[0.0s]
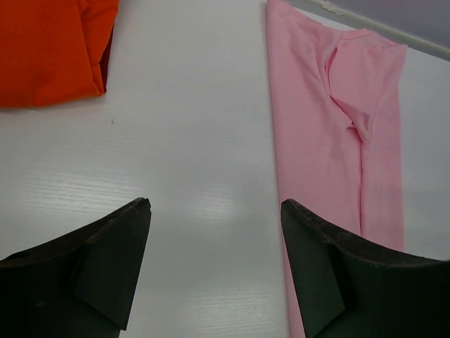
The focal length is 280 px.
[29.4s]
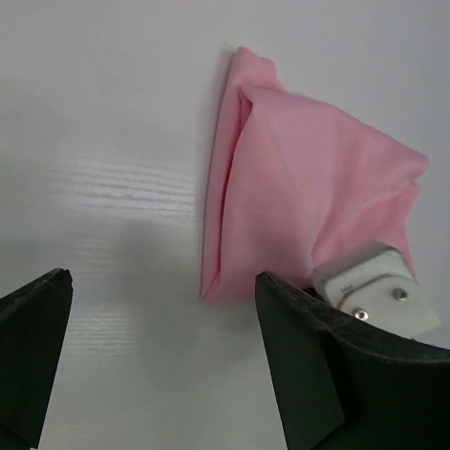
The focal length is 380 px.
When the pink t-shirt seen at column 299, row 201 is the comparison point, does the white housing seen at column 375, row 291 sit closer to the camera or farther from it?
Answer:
closer
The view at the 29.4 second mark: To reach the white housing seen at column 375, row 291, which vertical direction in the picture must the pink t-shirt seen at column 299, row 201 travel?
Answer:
down
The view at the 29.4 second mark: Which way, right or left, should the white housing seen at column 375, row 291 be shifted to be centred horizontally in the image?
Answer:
left
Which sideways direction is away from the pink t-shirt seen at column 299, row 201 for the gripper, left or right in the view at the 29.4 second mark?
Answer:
left
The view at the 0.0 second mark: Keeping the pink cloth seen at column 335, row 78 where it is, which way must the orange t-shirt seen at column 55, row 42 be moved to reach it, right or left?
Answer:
right
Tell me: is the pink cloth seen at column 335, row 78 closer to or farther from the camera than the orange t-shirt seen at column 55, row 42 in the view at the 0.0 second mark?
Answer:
farther
